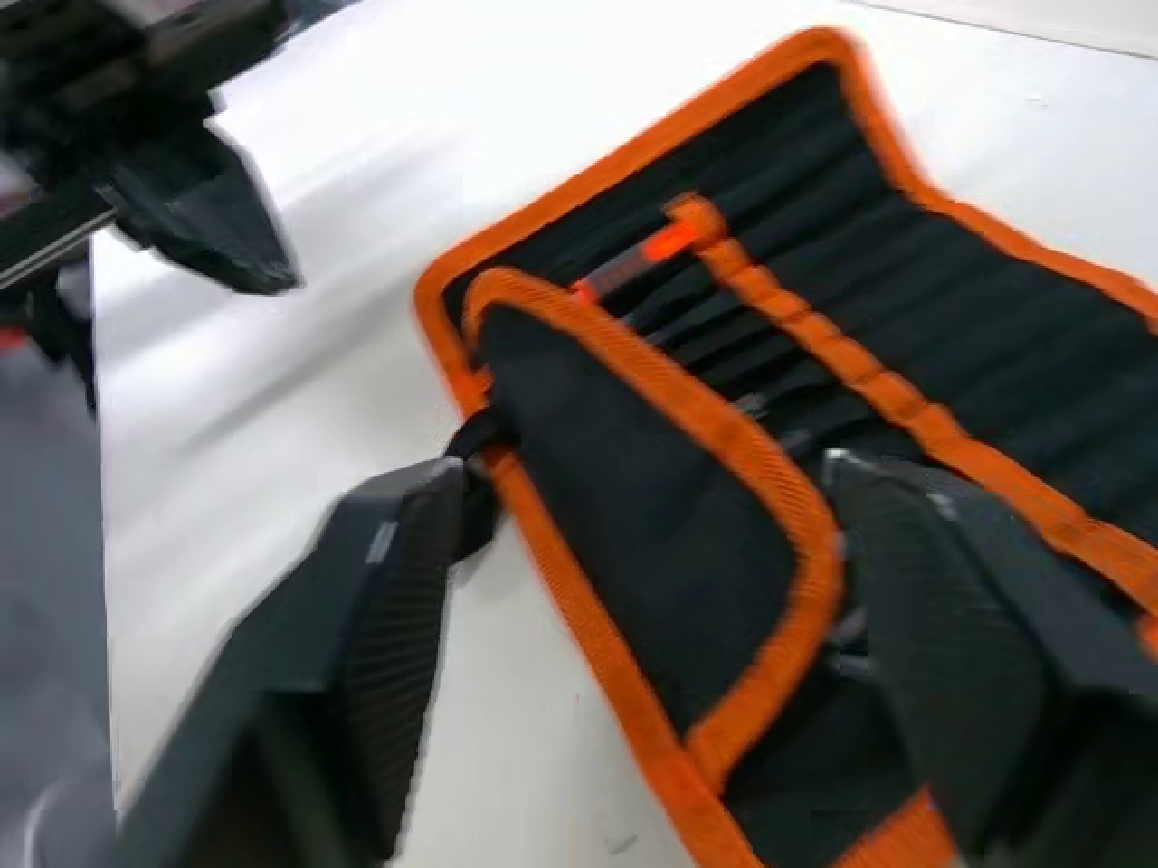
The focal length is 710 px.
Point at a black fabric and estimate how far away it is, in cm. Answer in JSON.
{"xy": [690, 561], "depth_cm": 15.5}
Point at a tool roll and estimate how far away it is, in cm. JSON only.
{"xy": [749, 297], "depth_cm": 20.1}
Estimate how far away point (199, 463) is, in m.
0.256
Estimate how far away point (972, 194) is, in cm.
22.5
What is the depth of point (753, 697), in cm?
13.4
